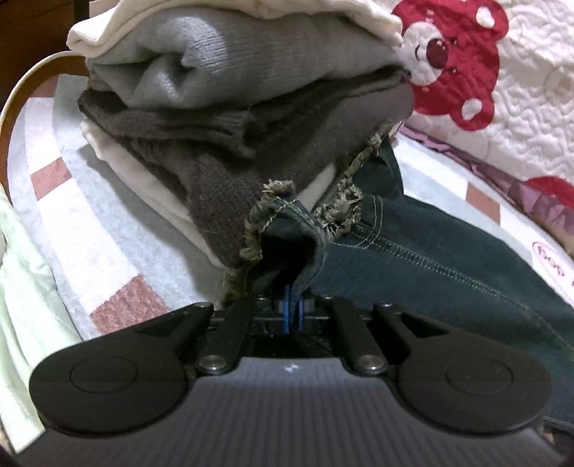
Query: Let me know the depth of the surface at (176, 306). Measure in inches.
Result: 6.5 in
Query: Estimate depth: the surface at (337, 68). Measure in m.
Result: 0.168 m
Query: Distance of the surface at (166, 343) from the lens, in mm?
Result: 64 mm
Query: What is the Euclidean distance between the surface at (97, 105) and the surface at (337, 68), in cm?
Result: 21.2 cm
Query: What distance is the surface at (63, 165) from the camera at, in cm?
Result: 23.7 cm
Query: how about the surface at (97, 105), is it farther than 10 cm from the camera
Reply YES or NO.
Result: YES
